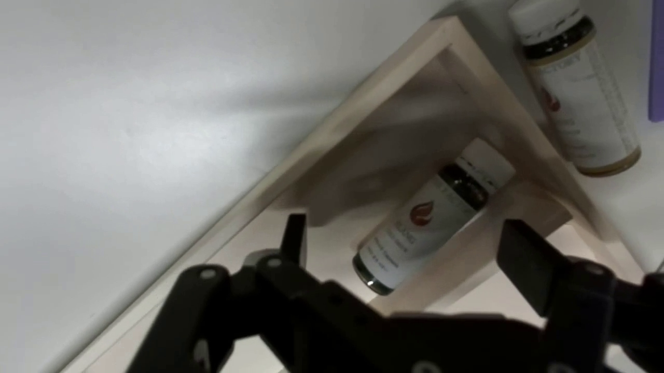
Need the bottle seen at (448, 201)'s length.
around 7.9 cm

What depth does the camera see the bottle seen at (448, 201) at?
15.5 cm, roughly.

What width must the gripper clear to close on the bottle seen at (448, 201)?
roughly 2.3 cm

